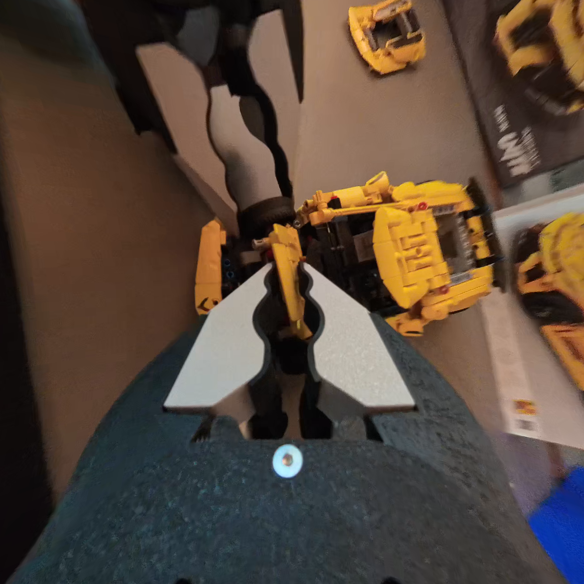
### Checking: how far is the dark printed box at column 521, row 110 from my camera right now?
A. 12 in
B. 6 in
A

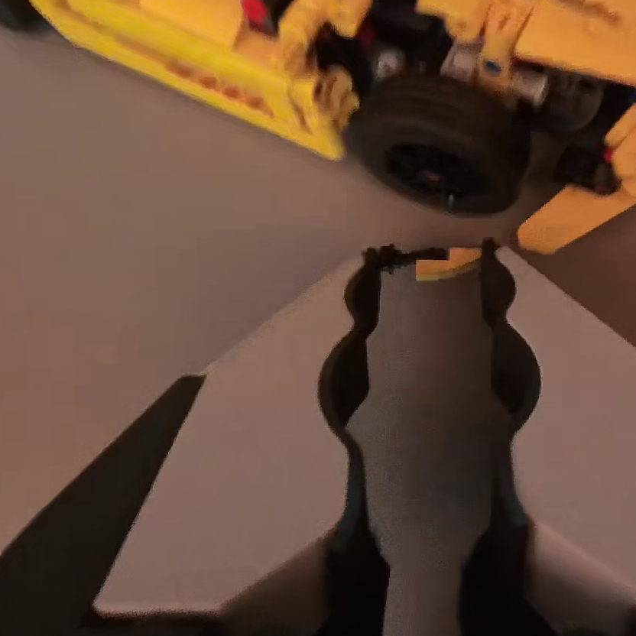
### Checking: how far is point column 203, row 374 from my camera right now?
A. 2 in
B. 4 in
B

